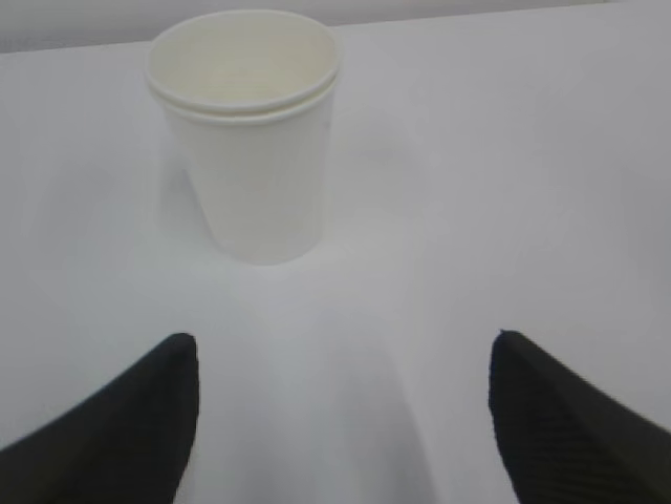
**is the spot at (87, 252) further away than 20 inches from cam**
No

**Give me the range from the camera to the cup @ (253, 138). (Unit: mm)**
The cup @ (253, 138) sits about 176 millimeters away.

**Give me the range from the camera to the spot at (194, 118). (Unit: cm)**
About 17.0 centimeters.

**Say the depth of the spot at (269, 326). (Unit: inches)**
Approximately 8.3 inches.

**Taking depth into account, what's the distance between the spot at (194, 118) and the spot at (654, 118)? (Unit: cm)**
~28.8 centimeters

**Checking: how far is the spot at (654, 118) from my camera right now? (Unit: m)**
Maybe 0.321 meters.

